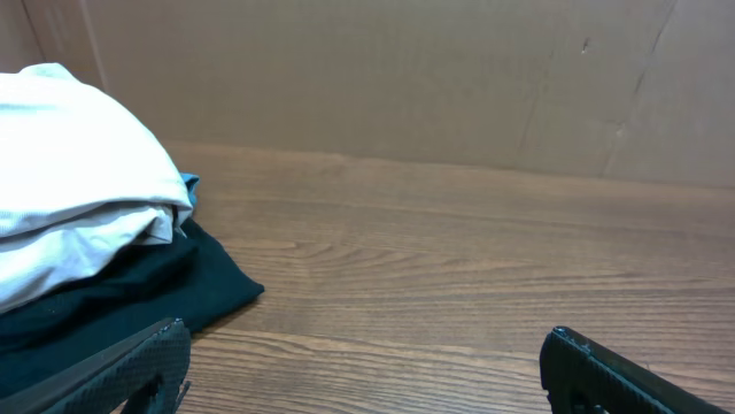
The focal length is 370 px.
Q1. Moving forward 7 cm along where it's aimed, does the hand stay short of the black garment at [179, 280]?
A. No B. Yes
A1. B. Yes

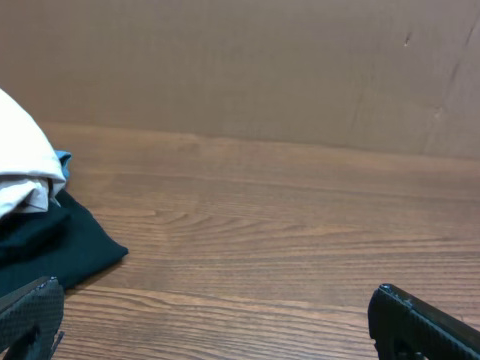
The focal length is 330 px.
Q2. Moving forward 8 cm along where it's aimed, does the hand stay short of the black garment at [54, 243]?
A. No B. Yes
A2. B. Yes

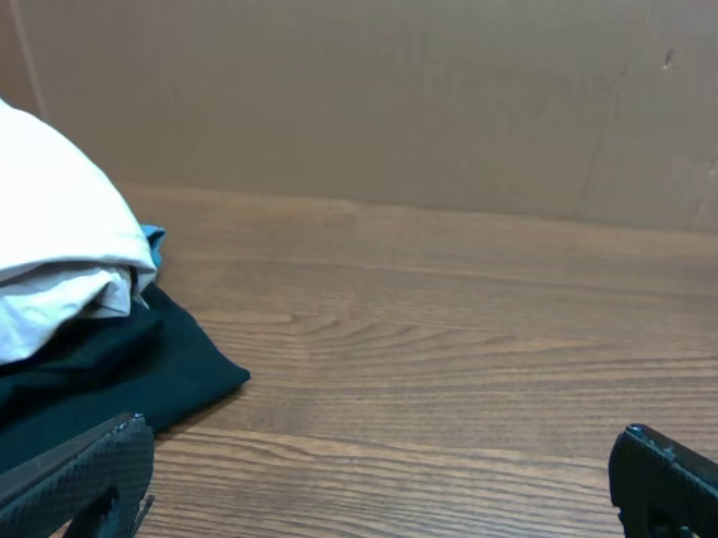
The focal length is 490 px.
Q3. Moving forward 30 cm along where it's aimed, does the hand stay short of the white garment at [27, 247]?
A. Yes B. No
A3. B. No

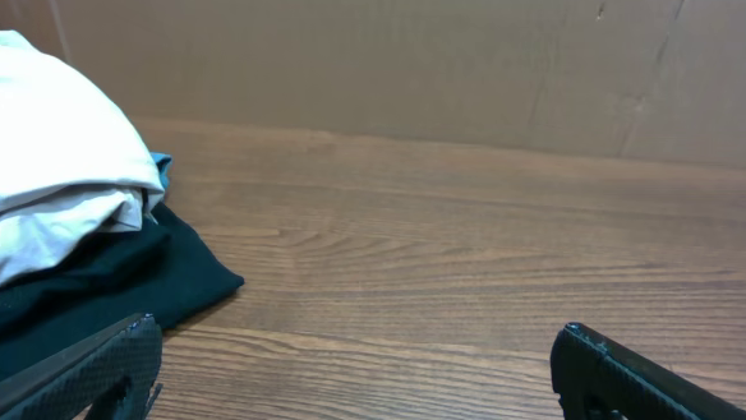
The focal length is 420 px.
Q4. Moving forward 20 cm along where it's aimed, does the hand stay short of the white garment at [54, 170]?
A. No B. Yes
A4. A. No

